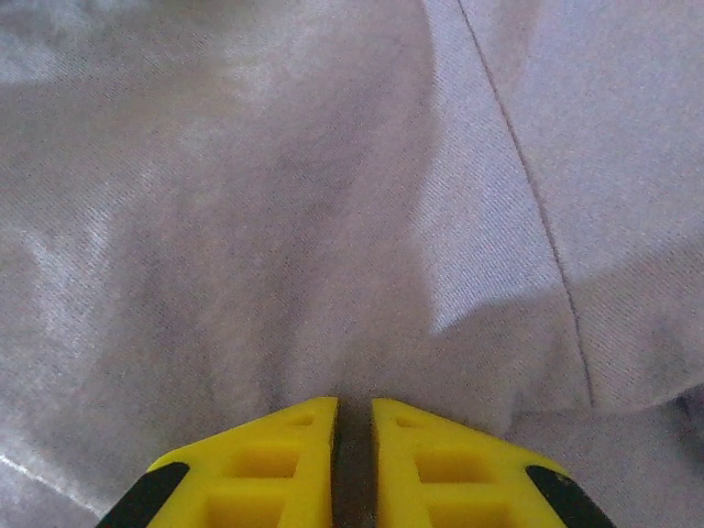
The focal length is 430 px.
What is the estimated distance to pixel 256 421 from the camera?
78 mm

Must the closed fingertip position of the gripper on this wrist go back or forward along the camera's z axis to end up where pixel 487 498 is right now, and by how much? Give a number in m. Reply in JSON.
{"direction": "back", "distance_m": 0.036}

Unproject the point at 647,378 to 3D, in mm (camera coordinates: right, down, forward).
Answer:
(55, 21, 79)

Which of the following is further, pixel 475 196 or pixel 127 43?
pixel 127 43

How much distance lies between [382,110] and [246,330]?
5.8 cm

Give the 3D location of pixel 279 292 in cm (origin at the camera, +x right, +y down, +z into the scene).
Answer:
(-1.6, 0.6, 9.6)

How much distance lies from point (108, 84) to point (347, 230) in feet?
0.24

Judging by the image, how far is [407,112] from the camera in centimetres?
9.7

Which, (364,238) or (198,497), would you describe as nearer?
(198,497)

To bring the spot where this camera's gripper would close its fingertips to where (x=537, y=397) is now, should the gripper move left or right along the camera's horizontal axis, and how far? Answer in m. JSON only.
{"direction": "right", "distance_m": 0.035}

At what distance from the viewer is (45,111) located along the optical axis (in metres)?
0.11

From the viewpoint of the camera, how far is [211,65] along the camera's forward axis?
106mm

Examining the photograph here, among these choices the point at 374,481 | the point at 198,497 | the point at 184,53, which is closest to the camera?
the point at 198,497

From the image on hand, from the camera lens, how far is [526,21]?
9.5 centimetres

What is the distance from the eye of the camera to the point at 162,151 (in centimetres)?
10.1

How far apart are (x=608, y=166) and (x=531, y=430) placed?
2.18 inches

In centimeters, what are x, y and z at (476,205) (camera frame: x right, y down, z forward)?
(2.6, -1.2, 8.9)

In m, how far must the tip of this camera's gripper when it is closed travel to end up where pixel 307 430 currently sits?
0.02

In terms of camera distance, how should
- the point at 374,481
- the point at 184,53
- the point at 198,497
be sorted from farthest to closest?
1. the point at 184,53
2. the point at 374,481
3. the point at 198,497

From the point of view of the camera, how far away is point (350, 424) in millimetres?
86

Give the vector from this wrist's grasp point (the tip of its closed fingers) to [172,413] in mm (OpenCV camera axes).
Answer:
(-41, 0, 2)

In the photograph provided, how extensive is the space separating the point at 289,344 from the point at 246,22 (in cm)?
7.8

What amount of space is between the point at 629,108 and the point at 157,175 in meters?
0.10

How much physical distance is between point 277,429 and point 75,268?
6.2 cm

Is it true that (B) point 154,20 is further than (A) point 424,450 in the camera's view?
Yes

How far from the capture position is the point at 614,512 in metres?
0.08

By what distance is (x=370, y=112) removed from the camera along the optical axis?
98mm
